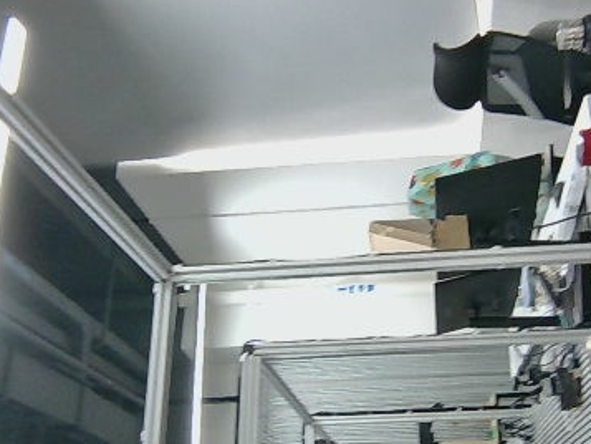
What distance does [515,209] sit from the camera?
7.507 ft

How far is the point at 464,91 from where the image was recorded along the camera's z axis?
10.489 ft

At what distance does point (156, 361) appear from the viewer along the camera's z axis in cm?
148.1

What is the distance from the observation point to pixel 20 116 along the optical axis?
3.307ft
